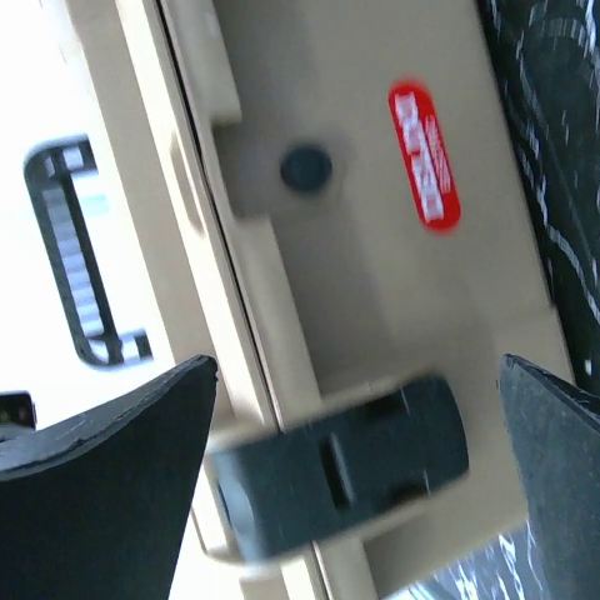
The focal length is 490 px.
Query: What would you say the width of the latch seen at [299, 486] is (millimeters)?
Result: Something like 46 mm.
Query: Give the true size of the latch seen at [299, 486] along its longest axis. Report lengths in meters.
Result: 0.106 m, roughly.
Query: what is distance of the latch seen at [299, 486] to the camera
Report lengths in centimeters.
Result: Roughly 19.3 cm from the viewpoint.
